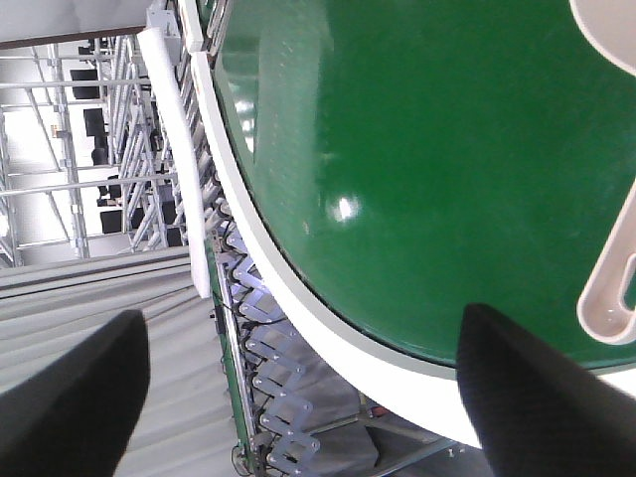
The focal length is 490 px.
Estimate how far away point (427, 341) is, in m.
0.55
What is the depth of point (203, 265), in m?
1.88
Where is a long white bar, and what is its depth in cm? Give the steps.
Position in the image: (184, 169)
Edge pixels: (151, 27), (209, 286)
Size in pixels = sqrt((209 - 151)^2 + (286 - 27)^2) = 265 px
True size ≈ 91.6 cm
Distance = focal length * true size / size in pixels = 490 * 91.6 / 265 = 169.4 cm
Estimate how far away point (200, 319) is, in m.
2.17
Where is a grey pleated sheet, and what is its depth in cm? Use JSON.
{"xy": [110, 283], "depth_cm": 208.6}
